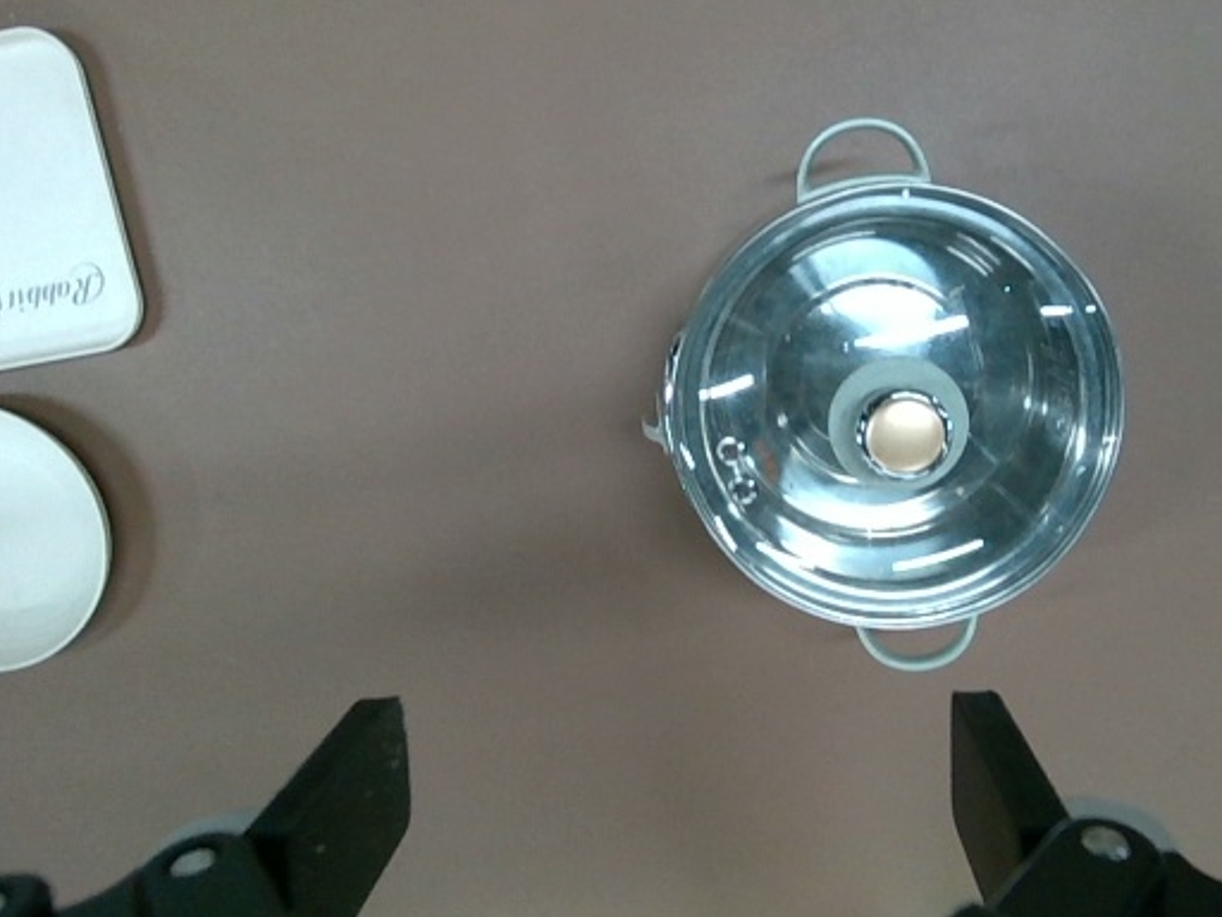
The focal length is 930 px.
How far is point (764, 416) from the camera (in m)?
0.576
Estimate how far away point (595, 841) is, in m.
0.682
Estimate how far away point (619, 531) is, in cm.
64.8
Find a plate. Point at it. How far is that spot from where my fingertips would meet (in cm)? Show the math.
Where the fingertips would meet: at (680, 710), depth ≈ 16.4 cm
Plate: at (27, 533), depth ≈ 66.6 cm
Forward = object depth − fingertip depth = 66.6 − 16.4 = 50.2 cm
Right of the fingertips ≈ -50.9 cm
Down from the fingertips ≈ 5.7 cm
Distance = √(forward² + right² + down²) = √(50.2² + (-50.9)² + 5.7²) = 71.7 cm
